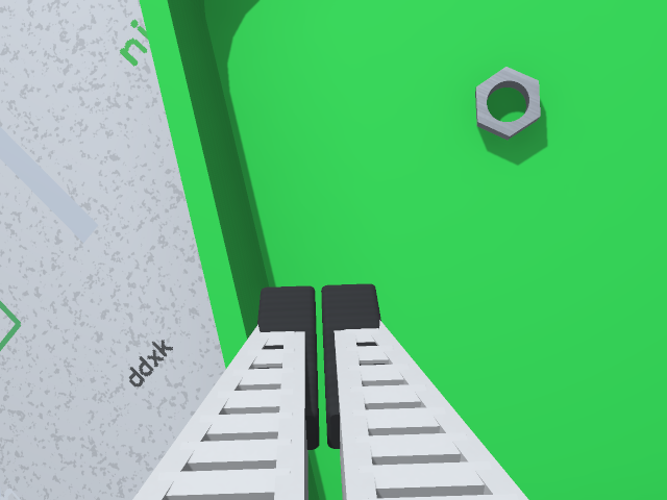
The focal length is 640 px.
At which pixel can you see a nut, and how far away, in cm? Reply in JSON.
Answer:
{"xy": [517, 83], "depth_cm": 17.2}

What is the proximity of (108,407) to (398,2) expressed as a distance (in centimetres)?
15.7

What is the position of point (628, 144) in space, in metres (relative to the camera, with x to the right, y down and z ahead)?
(0.079, -0.028, 0.174)

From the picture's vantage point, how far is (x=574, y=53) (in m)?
0.176

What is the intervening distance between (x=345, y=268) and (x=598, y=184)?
74mm

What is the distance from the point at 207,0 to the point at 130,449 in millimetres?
146

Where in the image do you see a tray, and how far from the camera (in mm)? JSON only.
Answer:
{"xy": [485, 236], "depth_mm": 182}

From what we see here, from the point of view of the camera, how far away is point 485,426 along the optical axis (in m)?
0.184

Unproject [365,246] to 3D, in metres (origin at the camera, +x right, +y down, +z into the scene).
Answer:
(0.009, -0.001, 0.189)

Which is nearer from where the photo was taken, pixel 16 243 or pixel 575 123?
pixel 575 123

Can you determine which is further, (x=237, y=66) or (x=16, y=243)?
(x=16, y=243)

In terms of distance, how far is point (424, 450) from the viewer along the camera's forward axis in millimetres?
72

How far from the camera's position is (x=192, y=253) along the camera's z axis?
0.202 m

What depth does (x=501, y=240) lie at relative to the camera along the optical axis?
0.181 m

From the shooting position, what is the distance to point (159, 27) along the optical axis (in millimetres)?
167

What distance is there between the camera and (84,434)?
213 mm

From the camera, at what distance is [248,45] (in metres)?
0.193

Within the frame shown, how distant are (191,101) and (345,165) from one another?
1.91 inches
